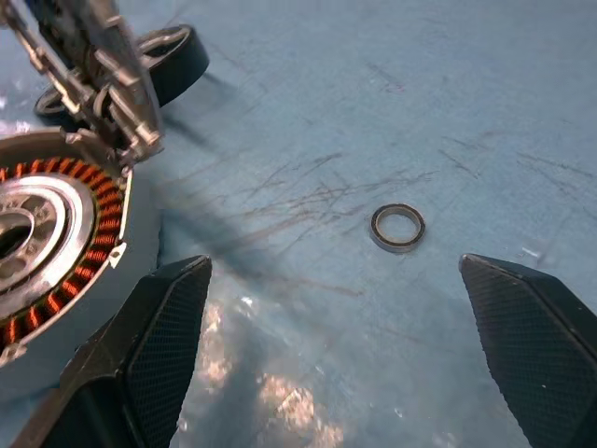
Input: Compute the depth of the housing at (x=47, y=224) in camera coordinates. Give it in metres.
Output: 0.129
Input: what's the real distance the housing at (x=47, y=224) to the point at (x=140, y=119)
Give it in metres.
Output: 0.063
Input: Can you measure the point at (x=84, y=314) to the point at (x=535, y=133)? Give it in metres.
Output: 0.195
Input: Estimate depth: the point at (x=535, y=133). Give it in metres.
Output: 0.167
